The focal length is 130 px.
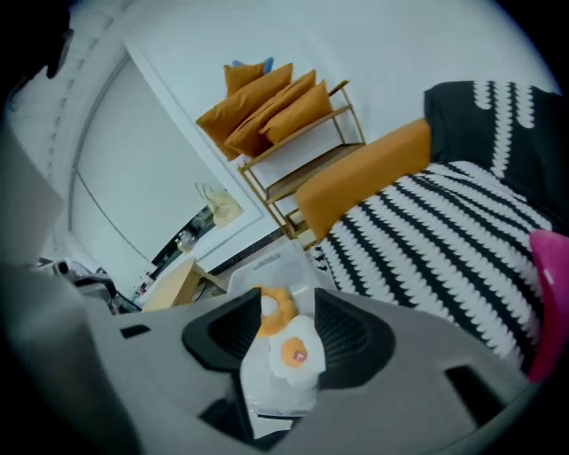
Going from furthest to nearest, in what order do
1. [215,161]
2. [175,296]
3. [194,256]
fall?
[194,256]
[215,161]
[175,296]

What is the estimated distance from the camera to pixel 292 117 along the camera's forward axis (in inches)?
19.80

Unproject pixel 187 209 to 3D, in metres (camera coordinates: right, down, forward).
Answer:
(-0.936, -0.126, 1.103)

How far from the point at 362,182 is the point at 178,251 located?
211.1cm

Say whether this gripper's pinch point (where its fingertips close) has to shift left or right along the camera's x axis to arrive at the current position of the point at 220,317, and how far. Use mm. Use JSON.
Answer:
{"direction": "left", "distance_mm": 24}

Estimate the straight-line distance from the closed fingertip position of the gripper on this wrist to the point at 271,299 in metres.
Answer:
0.67

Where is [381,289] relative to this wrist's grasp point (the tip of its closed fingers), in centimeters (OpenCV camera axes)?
(19.6, 7.9, 10.9)

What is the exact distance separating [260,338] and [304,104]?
1.09m

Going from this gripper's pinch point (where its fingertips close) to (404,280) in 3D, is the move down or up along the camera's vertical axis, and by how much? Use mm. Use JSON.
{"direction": "down", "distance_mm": 57}

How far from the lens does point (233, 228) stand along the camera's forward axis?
1.13 metres

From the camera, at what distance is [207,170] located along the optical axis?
93.8cm

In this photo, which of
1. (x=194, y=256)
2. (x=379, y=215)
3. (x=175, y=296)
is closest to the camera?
(x=379, y=215)

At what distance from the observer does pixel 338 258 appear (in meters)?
0.35

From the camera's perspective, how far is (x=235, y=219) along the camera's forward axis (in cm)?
112.2

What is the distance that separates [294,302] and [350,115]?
1.24m

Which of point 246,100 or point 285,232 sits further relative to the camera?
point 285,232

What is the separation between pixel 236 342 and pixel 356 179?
40.5cm

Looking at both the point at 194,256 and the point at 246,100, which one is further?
the point at 194,256

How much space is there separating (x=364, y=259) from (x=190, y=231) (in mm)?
1720

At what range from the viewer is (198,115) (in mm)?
675

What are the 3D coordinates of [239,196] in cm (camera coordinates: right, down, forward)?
(-36.0, -20.0, 100.3)

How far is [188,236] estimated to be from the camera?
1.32m

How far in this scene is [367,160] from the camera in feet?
1.07

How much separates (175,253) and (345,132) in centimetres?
234.0

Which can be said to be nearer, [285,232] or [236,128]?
[236,128]

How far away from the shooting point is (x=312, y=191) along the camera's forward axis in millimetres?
358

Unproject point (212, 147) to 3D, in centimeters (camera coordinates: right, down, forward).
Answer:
(-51.5, -52.7, 79.6)
